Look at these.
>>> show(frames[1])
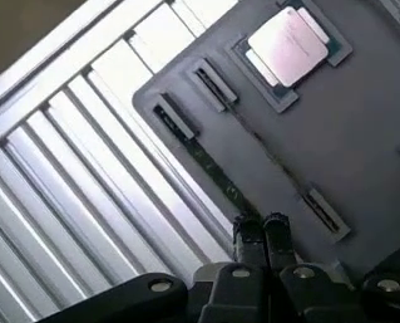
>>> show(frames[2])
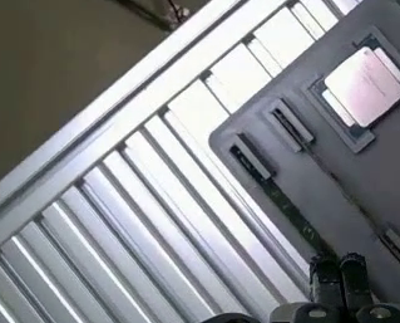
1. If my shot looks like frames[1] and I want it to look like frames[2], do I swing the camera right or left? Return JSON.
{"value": "left"}
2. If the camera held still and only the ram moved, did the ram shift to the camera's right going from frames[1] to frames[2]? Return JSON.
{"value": "yes"}
